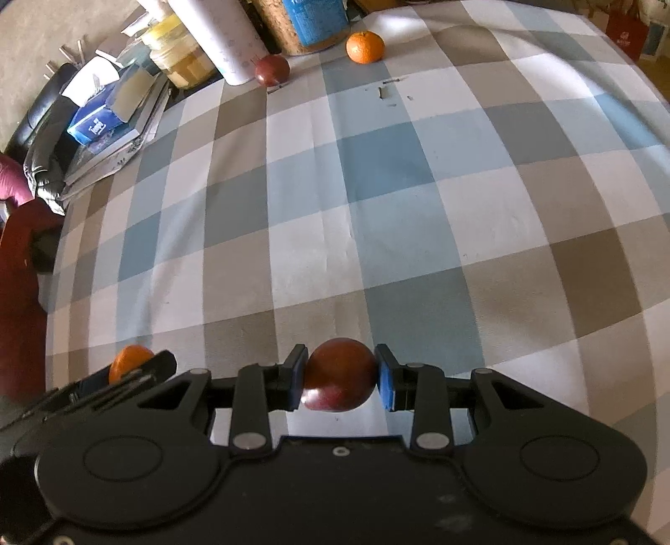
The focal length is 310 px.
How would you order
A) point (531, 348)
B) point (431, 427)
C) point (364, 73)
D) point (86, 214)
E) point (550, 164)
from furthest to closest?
1. point (86, 214)
2. point (364, 73)
3. point (550, 164)
4. point (531, 348)
5. point (431, 427)

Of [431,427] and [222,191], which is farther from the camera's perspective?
[222,191]

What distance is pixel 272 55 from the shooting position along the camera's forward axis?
0.261 metres

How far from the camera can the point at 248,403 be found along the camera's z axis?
0.226ft

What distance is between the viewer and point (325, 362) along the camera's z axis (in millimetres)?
120

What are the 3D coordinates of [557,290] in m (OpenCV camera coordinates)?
(0.135, 0.009, 0.163)

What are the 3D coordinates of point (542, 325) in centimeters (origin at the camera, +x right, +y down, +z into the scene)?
(12.1, 3.0, 16.0)

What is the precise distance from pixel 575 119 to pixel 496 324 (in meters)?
0.197

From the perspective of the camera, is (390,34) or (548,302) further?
(390,34)

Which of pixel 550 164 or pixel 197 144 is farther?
pixel 197 144

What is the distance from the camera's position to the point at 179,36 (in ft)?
0.873

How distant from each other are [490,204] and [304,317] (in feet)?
0.482

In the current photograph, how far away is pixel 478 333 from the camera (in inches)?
6.72

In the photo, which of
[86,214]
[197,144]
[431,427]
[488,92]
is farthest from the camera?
[86,214]

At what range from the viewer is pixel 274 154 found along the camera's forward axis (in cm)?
25.4

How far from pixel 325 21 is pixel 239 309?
0.997 ft

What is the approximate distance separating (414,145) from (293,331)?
162 millimetres

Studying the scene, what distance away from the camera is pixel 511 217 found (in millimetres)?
184

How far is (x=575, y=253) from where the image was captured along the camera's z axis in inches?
6.47

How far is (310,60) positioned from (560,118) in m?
0.262

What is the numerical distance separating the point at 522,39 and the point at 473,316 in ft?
0.991

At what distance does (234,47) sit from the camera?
0.261m

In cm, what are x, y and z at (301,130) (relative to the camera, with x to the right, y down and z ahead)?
(-3.7, -12.8, 25.5)
